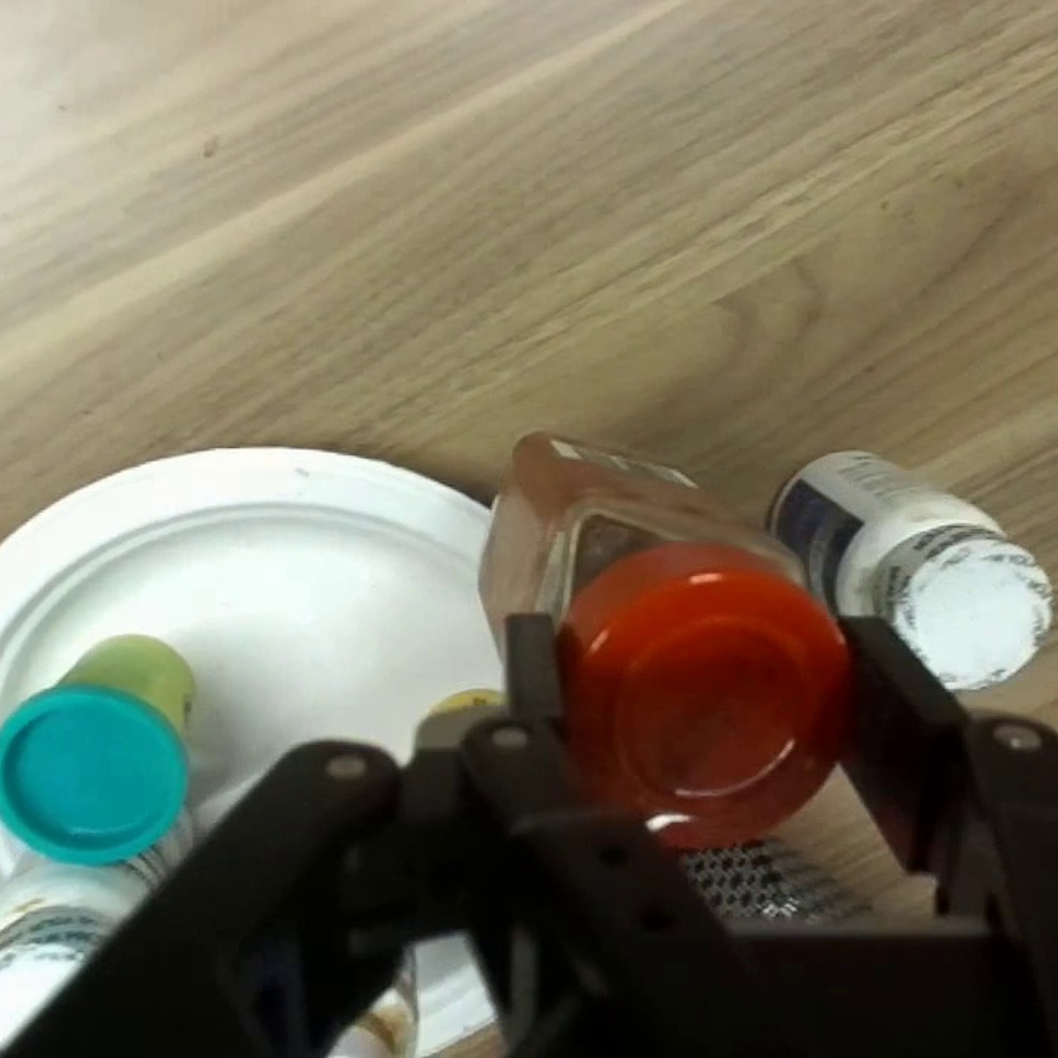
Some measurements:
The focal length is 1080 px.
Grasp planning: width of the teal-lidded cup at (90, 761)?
2.4 inches
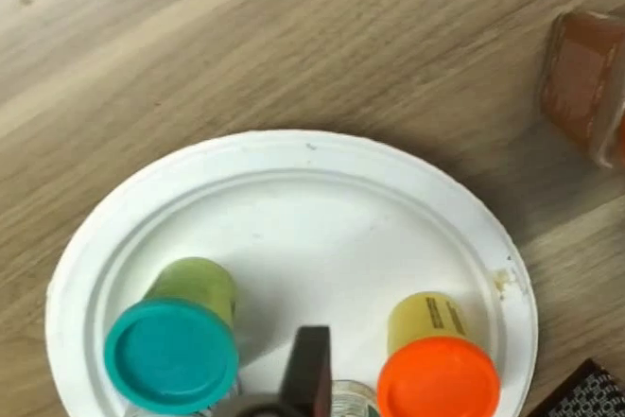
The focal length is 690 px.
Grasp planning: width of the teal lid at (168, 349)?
2.0 inches
